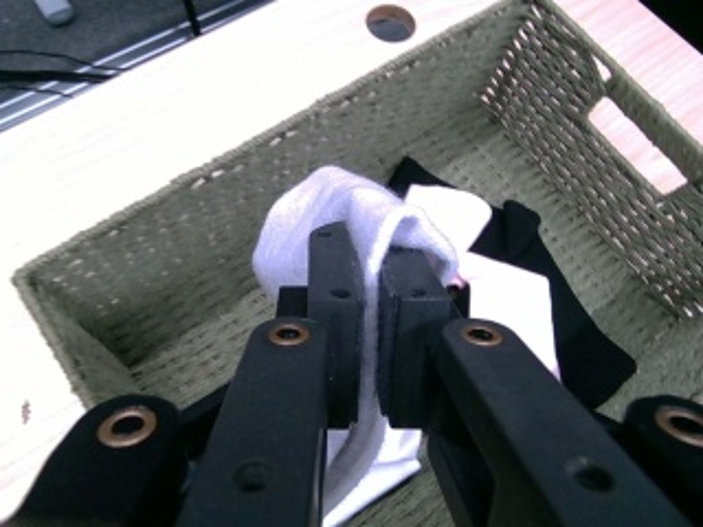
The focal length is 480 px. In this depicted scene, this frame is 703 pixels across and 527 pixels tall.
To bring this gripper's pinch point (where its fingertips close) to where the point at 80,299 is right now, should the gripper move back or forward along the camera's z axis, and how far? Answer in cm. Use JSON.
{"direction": "forward", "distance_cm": 16.8}

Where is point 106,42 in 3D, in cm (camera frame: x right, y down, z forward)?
(-64.0, -57.7, 120.5)

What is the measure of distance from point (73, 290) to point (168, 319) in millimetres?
82

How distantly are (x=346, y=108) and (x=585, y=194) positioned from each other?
0.731 feet

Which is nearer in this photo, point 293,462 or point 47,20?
point 293,462

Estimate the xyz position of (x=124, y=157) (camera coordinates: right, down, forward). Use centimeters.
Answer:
(-19.2, -9.0, 39.1)

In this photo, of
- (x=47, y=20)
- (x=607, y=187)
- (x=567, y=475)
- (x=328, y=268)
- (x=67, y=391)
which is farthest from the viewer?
(x=47, y=20)

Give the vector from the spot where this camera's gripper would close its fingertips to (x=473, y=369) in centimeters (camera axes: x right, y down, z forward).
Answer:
(1.4, 1.3, -4.3)

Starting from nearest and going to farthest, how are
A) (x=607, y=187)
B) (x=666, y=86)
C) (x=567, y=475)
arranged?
(x=567, y=475) < (x=607, y=187) < (x=666, y=86)

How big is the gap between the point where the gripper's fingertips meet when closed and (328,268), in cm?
1.8

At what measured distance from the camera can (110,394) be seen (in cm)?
24.6

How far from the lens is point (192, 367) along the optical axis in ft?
1.093

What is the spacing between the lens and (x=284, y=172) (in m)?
0.321

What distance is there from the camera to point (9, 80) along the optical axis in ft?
3.714

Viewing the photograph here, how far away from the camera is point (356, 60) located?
0.455 meters

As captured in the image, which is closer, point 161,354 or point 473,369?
point 473,369

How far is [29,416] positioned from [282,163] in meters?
0.245

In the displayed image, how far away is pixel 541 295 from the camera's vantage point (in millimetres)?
372

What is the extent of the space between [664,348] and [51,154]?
0.508 metres

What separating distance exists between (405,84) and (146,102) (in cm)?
23.5

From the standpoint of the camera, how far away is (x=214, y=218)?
0.309m

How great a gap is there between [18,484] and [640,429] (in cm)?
36.9

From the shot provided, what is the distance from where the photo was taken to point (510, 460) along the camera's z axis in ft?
0.184

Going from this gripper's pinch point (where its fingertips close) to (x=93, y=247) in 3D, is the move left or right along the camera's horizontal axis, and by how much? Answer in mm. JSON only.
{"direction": "left", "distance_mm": 144}

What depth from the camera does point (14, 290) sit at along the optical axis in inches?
13.43

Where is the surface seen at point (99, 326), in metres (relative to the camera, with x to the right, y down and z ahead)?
(-0.169, 0.042, 0.310)

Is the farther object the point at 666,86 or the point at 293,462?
the point at 666,86
